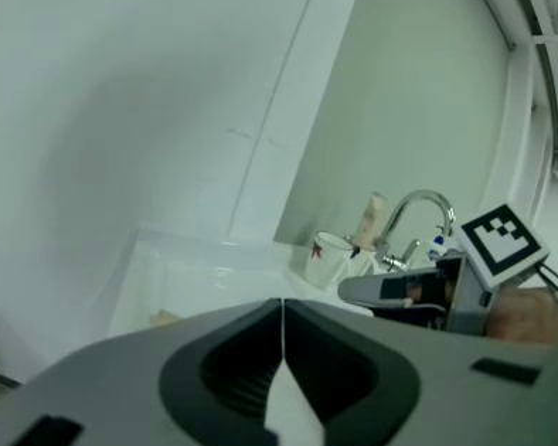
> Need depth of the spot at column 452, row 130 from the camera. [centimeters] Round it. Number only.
77
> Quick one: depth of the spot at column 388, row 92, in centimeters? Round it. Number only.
58
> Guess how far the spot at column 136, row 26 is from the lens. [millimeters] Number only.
218
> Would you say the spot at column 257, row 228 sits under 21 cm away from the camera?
Nope.
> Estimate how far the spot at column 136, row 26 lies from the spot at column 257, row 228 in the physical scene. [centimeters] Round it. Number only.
42
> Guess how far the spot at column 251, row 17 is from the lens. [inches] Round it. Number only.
10
